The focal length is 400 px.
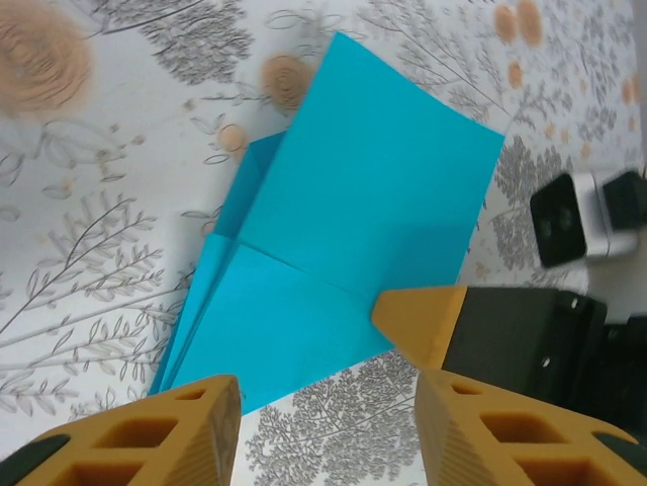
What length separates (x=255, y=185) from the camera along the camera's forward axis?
0.178m

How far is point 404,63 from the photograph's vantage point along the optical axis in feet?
0.789

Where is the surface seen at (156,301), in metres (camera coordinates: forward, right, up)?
(0.157, -0.065, -0.023)

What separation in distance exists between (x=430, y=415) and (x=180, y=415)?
0.050 meters

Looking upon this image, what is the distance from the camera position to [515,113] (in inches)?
12.36

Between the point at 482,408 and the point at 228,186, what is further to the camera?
the point at 228,186

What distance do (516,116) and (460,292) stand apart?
8.97 inches

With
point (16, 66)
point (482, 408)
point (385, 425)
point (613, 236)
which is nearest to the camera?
point (482, 408)

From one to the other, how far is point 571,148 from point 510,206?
126 millimetres

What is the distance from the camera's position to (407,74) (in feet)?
0.794

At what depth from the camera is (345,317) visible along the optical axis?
0.175m

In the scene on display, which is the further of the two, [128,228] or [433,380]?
[128,228]

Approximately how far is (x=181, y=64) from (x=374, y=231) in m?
0.108

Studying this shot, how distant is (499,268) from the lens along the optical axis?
30.0cm

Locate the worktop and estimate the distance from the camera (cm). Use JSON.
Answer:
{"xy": [92, 254], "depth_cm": 14.4}

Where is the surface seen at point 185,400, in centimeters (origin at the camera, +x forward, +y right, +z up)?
(7.7, -2.6, -3.1)

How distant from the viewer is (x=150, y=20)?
156 mm

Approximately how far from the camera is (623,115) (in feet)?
1.478

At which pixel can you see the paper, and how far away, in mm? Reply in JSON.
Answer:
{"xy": [344, 233], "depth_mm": 174}
